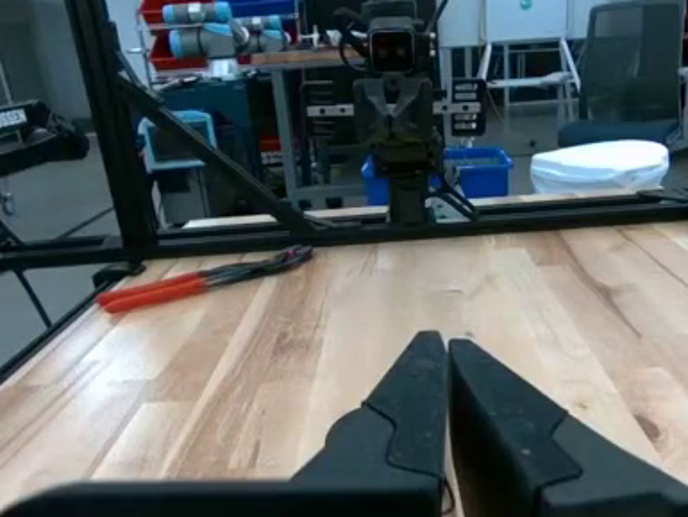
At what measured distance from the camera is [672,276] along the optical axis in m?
0.56

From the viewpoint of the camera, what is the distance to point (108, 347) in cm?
55.3

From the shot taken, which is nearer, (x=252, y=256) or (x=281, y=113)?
(x=252, y=256)

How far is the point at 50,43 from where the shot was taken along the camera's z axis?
17.838 feet

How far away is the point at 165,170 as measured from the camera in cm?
266.3

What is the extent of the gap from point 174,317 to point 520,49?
4905 mm

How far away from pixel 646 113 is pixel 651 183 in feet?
4.17

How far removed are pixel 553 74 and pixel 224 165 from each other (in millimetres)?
4526

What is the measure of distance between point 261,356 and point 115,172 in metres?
0.38

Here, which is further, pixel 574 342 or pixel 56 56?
pixel 56 56

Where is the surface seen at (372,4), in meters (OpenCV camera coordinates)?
(0.029, -0.248, 0.565)

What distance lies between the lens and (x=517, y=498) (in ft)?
0.21

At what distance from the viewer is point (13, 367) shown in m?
0.54

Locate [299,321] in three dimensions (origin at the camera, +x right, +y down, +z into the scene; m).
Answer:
(-0.041, 0.060, 0.560)

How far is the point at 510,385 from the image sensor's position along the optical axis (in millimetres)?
81

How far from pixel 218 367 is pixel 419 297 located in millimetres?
207

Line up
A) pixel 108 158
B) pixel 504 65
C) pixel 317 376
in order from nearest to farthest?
pixel 317 376 < pixel 108 158 < pixel 504 65

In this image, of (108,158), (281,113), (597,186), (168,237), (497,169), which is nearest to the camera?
(108,158)

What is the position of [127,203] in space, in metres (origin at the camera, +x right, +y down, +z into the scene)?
(-0.275, -0.071, 0.767)

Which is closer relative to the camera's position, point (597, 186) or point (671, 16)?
point (597, 186)

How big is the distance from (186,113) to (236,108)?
0.21 m

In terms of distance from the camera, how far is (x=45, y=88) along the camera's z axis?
5479mm

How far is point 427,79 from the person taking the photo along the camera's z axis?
57.7 cm
